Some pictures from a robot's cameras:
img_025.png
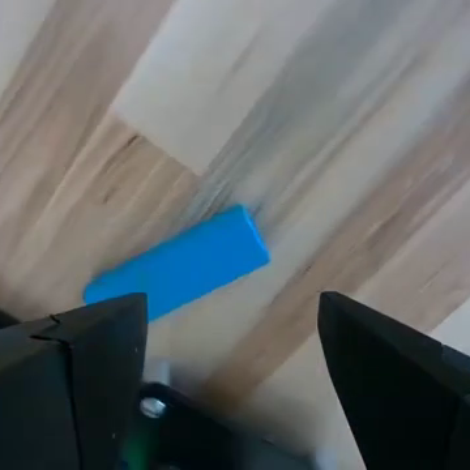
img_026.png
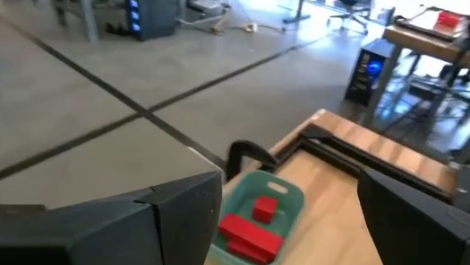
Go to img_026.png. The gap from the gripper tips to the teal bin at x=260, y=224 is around thirty-seven centimetres.
